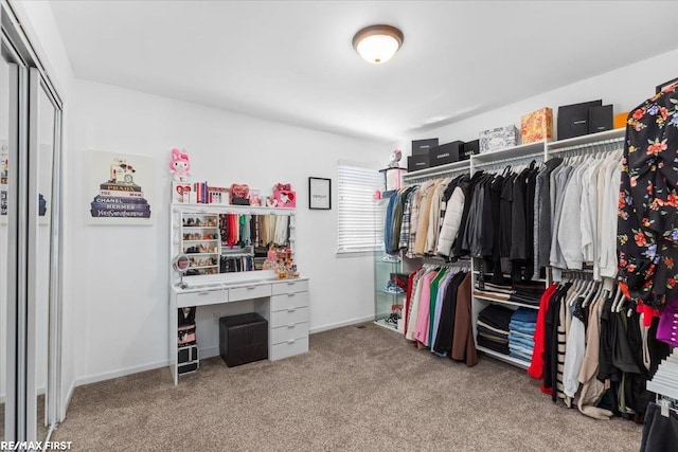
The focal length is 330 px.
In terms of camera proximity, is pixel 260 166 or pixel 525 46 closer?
pixel 525 46

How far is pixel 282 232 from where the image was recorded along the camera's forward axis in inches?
145

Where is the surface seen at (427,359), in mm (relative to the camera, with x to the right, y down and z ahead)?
(834, 1258, 3145)

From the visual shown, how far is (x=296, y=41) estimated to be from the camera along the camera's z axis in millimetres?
2193

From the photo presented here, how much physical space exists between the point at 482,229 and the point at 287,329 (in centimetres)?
202

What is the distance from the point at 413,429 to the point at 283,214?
7.86 ft

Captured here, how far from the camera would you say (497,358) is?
311 centimetres

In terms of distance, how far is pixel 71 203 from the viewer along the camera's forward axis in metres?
2.48

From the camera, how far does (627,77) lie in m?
2.57

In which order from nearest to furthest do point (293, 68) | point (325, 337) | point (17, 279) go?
point (17, 279) < point (293, 68) < point (325, 337)

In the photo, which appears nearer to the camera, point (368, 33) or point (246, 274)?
point (368, 33)

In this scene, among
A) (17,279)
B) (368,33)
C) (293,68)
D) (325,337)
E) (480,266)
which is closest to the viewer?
(17,279)

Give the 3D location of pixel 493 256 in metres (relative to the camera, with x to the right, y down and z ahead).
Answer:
(1.29, 0.26, 2.80)

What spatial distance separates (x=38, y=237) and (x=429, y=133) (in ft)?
12.4

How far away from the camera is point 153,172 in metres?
3.00

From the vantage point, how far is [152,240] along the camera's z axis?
300cm

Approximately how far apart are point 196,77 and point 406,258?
298 cm

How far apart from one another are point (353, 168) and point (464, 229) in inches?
73.7

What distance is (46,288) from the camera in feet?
6.16

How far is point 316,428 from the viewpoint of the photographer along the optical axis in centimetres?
209

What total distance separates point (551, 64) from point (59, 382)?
4.05 metres

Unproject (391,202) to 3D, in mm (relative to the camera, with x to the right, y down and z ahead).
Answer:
(606, -269, 3857)
